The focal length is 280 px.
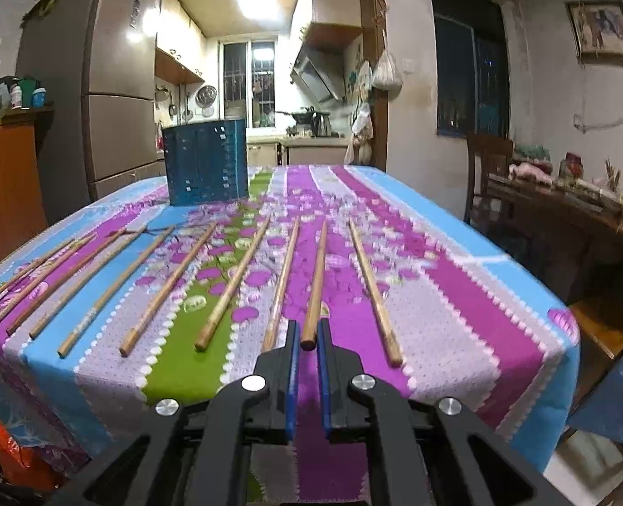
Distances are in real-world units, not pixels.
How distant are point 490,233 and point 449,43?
1.350 metres

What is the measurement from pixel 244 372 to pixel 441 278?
179mm

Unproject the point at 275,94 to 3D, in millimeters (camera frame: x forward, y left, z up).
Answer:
(3272, 468, 2126)

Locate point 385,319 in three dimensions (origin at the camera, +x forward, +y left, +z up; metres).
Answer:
(0.168, -0.047, -0.042)

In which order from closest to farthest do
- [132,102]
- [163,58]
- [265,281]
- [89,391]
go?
[89,391] < [265,281] < [132,102] < [163,58]

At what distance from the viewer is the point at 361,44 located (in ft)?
5.158

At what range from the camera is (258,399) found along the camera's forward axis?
0.072 m

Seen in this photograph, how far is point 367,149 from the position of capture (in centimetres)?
160.5

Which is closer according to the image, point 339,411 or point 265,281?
point 339,411

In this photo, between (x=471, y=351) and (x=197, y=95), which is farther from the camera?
(x=197, y=95)

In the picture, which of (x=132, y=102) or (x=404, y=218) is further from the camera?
(x=132, y=102)

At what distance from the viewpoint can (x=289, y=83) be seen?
319.5 centimetres

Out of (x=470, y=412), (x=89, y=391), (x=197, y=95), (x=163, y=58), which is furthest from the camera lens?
(x=197, y=95)

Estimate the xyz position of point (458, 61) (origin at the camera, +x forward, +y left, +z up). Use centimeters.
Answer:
(140.4, -103.2, 135.9)

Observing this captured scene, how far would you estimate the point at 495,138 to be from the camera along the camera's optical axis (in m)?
1.530

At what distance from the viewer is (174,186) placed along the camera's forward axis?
426mm

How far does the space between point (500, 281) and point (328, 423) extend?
9.04 inches

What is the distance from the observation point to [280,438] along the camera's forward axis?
0.208 ft

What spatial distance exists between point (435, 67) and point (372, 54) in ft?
1.378

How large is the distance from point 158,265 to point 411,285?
23.4cm

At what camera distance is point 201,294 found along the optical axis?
7.99 inches

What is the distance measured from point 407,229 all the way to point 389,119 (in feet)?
4.627

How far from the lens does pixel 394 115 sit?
4.799 feet
